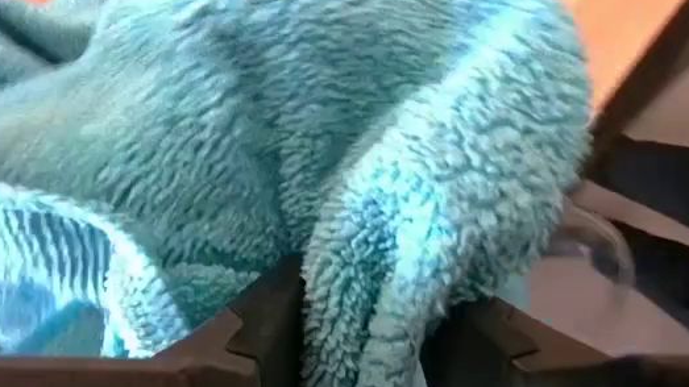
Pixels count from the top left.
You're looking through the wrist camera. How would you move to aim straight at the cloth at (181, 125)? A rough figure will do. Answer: 4 cm left and 4 cm up, then it's aligned.
